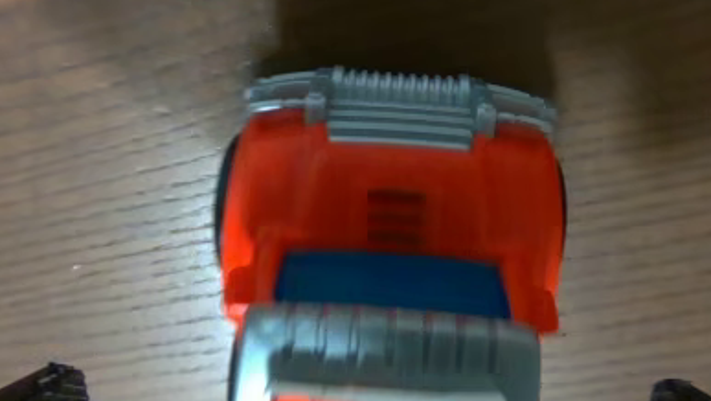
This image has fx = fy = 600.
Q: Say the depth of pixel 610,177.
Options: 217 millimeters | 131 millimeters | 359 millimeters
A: 131 millimeters
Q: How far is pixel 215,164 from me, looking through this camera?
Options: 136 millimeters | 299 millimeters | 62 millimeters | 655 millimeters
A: 136 millimeters
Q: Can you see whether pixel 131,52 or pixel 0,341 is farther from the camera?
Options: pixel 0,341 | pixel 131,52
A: pixel 0,341
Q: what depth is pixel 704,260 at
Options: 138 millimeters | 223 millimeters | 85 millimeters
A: 138 millimeters
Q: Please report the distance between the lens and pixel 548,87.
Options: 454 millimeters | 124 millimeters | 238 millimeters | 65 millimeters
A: 124 millimeters
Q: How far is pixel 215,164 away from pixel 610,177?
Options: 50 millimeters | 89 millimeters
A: 89 millimeters
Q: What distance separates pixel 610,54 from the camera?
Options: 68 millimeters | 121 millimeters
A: 121 millimeters
